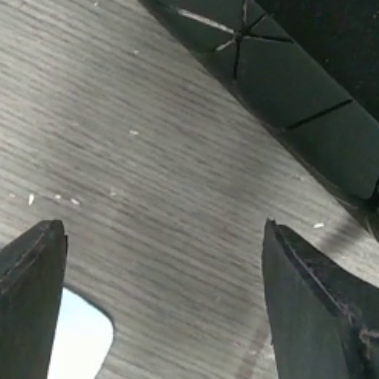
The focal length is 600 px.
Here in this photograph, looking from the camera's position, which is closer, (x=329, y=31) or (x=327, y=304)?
(x=327, y=304)

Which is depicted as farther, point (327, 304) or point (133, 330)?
point (133, 330)

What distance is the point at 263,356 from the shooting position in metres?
0.185

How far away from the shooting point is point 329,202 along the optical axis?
0.585ft

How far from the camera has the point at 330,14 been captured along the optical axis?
0.168 m

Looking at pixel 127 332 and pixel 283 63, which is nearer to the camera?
pixel 283 63

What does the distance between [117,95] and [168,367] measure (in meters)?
0.084

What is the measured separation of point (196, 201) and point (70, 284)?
0.151 ft

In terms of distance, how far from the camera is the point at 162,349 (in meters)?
0.185

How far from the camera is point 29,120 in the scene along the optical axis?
6.91 inches

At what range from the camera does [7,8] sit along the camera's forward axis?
171 mm

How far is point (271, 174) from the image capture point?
0.582ft

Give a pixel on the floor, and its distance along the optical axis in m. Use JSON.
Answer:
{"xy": [164, 371], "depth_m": 0.186}

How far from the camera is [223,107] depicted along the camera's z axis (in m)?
0.175

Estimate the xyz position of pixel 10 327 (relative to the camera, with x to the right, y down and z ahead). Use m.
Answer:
(-0.030, 0.023, 0.101)

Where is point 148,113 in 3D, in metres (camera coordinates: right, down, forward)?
(-0.012, -0.022, 0.175)

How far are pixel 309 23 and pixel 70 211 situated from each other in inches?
3.47

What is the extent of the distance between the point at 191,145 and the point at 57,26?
52mm
